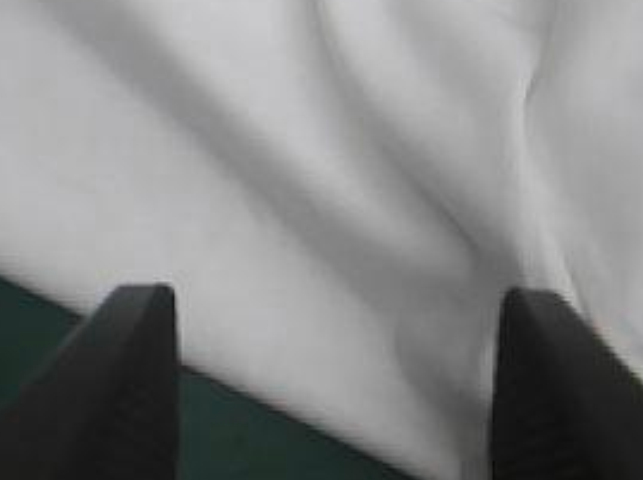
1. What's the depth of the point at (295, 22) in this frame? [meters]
Roughly 0.319 m from the viewpoint.
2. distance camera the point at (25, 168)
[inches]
12.7 in from the camera.
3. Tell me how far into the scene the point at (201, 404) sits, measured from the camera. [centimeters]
Depth: 31.9 cm.
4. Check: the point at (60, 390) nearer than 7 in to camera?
Yes
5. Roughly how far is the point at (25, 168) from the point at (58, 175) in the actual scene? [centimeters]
Around 0.9 cm.
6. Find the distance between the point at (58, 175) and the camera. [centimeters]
I'd say 32.1 cm.
